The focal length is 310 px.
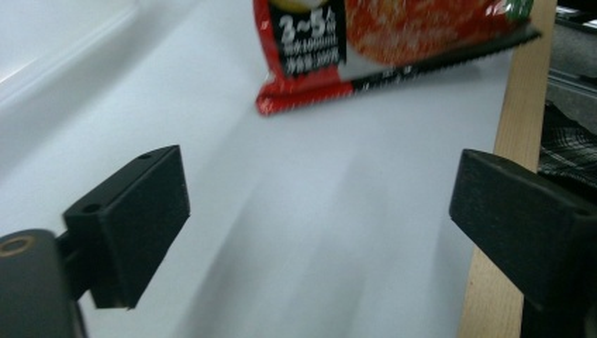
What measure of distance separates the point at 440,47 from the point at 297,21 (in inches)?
3.16

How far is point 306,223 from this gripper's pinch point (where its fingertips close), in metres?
0.030

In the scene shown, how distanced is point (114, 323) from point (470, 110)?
0.658 ft

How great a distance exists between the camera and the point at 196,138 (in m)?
0.157

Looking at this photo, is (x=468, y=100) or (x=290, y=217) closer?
(x=290, y=217)

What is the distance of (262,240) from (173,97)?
0.312ft

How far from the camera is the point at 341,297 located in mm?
123

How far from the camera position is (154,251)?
7.6 centimetres

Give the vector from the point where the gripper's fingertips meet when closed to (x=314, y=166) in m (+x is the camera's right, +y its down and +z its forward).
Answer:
(-0.002, -0.009, 0.038)

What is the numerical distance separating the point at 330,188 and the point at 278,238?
35mm

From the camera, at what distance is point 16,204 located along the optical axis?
0.136 meters

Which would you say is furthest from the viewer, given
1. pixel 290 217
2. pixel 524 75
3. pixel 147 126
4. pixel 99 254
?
pixel 524 75

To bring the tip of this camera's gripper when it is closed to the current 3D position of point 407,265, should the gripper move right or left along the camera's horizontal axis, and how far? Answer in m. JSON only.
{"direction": "right", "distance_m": 0.037}

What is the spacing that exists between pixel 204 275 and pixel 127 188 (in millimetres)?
69

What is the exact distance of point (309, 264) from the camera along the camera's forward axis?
0.422 feet

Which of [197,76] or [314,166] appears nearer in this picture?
[314,166]

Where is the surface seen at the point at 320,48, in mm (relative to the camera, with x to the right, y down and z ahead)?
(11, -61, 153)

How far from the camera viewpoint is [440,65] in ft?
0.555

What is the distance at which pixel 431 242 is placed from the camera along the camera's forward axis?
13.5 cm

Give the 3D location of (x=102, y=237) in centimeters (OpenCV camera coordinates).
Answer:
(-4.0, 1.4, 6.1)

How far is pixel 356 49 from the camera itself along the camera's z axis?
6.21 inches

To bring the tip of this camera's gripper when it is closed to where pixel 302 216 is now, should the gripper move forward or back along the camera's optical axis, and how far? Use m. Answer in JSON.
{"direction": "forward", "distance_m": 0.025}

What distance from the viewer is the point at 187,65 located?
0.180m

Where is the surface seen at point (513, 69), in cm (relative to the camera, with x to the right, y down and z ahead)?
(13.7, -6.4, 19.4)

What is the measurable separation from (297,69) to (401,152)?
69 millimetres

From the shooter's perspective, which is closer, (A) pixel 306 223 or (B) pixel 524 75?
(A) pixel 306 223

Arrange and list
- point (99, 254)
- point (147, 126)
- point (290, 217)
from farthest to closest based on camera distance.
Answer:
1. point (147, 126)
2. point (290, 217)
3. point (99, 254)
